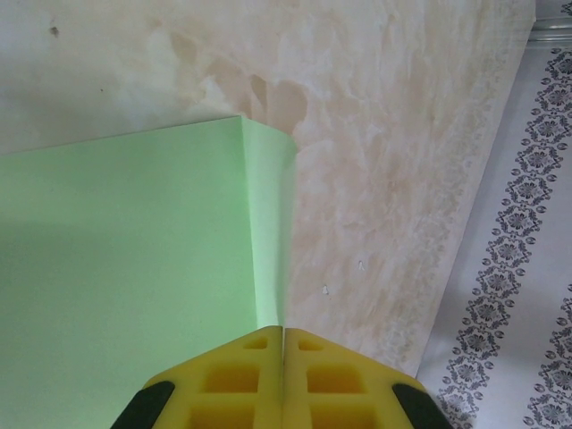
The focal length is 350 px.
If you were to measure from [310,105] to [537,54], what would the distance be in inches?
29.20

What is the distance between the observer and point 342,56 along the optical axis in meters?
0.18

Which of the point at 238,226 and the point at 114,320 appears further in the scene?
the point at 238,226

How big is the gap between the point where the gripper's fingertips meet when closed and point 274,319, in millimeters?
100

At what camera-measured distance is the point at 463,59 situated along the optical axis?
34.5cm

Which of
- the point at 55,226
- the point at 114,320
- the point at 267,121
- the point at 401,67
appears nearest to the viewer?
the point at 55,226

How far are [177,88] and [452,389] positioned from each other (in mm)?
749

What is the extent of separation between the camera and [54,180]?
0.09 meters

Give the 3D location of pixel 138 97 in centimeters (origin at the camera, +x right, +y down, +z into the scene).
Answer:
(-4.1, -3.5, 10.2)

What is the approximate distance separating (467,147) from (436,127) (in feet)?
0.56

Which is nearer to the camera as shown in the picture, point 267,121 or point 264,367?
point 264,367

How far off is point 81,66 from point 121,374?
9.8cm

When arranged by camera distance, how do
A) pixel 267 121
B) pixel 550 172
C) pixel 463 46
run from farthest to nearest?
pixel 550 172, pixel 463 46, pixel 267 121

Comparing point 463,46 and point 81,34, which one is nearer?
point 81,34

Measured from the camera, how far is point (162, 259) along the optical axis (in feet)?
0.40

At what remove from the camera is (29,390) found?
98 millimetres

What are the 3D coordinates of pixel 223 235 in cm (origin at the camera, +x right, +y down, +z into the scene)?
(-2.3, 0.7, 14.2)

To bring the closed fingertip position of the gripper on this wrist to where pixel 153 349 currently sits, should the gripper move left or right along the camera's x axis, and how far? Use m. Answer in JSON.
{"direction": "left", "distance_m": 0.047}

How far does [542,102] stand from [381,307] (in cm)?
58.3

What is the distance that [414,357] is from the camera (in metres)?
0.57

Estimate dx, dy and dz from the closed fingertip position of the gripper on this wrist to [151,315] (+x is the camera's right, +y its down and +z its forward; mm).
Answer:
(-46, 0, 30)

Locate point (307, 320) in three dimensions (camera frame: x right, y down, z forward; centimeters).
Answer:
(1.7, 6.6, 22.5)

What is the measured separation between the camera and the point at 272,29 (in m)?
0.14

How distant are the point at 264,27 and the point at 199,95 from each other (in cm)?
4.0

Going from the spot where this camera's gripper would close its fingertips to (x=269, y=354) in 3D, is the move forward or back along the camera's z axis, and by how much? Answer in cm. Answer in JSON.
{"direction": "back", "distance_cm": 1.9}

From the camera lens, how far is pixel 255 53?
132 mm

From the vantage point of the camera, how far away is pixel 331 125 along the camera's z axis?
7.33 inches
